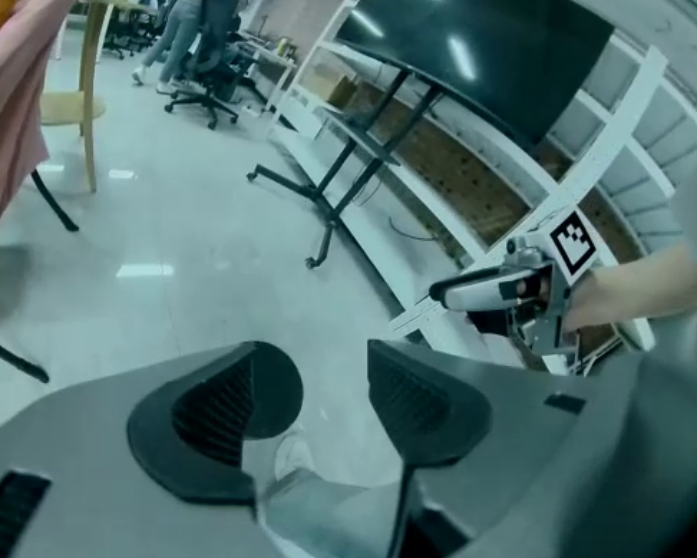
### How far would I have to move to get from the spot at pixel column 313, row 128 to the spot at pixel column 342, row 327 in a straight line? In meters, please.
2.228 m.

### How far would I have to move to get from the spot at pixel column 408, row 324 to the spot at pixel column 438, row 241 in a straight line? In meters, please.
0.791 m.

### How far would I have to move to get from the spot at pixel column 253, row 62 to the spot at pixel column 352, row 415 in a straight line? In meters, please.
2.144 m.

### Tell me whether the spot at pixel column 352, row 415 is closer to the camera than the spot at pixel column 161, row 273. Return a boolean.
False

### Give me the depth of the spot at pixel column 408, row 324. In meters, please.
1.141 m.

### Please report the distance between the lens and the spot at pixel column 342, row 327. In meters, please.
0.969 m.

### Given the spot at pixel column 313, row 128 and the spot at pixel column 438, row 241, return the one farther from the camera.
The spot at pixel column 313, row 128.

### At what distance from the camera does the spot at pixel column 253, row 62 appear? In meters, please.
0.974 m.

